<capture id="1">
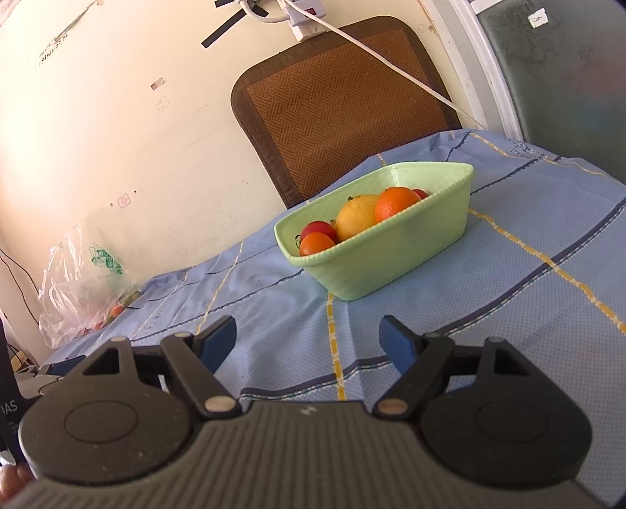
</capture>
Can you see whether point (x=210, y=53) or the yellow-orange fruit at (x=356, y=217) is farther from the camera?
Looks like point (x=210, y=53).
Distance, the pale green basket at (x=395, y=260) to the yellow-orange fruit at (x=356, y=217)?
4.7 cm or so.
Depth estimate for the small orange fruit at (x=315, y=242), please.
21.8 cm.
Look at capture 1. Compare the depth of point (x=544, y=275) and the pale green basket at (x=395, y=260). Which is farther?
The pale green basket at (x=395, y=260), I'd say.
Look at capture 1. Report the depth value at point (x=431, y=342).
Around 8.4 cm.
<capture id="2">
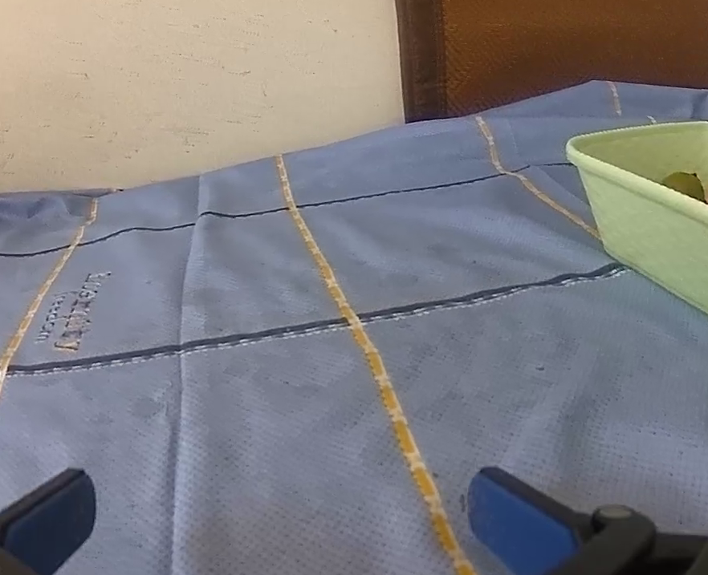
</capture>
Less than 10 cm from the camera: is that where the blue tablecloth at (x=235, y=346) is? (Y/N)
N
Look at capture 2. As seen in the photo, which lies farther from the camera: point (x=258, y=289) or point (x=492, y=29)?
Point (x=492, y=29), it's more distant.
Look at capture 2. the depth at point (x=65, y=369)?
Its depth is about 23.3 cm.
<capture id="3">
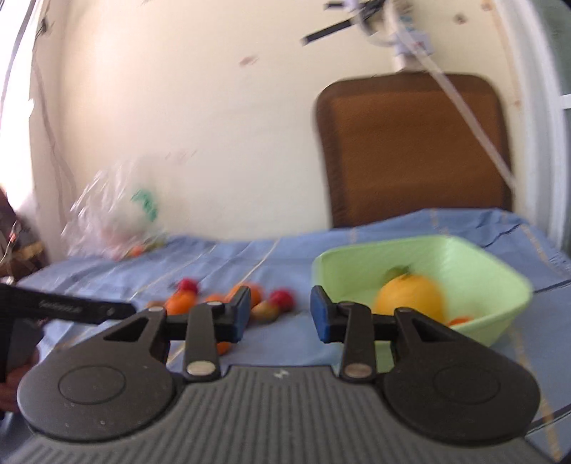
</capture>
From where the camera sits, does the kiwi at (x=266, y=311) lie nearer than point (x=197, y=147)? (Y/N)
Y
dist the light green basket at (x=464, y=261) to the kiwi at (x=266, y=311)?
approx 21.9 cm
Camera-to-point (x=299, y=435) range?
It's 3.7 cm away.
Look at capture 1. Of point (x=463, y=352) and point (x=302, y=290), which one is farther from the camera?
Point (x=302, y=290) is farther.
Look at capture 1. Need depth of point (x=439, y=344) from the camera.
The camera is 8.2 cm from point (x=439, y=344).
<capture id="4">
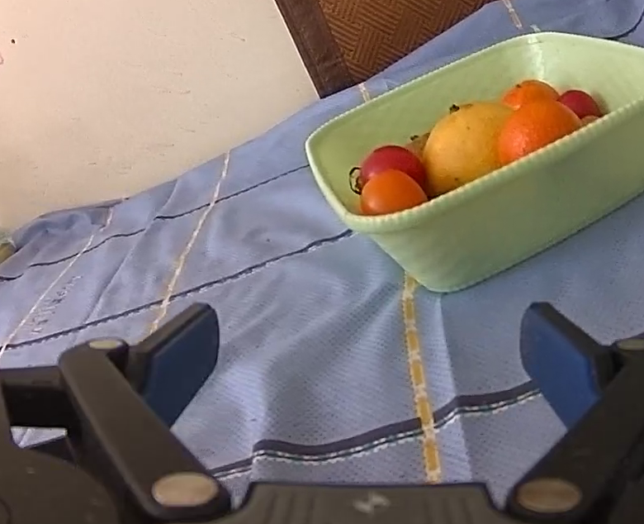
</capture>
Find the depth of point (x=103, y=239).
58.7 cm, roughly.
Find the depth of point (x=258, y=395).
25.6 cm, roughly.
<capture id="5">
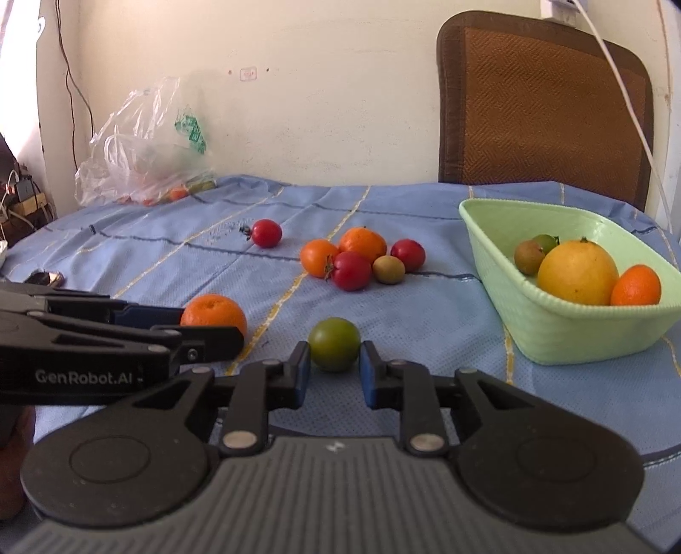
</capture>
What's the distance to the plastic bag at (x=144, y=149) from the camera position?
45.8 cm from the camera.
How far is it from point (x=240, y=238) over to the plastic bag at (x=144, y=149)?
Roughly 31.8 cm in a straight line.
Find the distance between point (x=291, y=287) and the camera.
Roughly 24.2 cm.
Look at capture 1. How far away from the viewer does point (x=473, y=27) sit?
I'd say 32.1 cm.
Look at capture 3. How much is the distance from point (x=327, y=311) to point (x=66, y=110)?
approx 106.1 cm
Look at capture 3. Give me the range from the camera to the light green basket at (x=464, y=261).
I'd say 23.5 cm.
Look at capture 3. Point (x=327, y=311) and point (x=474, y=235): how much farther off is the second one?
Looks like 25.8 cm.
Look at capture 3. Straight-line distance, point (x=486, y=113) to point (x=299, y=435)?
Somewhere around 54.6 cm.
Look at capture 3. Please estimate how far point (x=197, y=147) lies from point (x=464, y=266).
Estimated: 54.2 cm.
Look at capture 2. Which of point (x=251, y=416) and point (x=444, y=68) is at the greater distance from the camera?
Point (x=444, y=68) is deeper.
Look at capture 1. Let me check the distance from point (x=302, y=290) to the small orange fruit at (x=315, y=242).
The distance is about 7.3 cm.
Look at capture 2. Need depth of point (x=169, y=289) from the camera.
About 29.2 cm from the camera.
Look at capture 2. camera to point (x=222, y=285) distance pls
Approximately 29.1 cm.
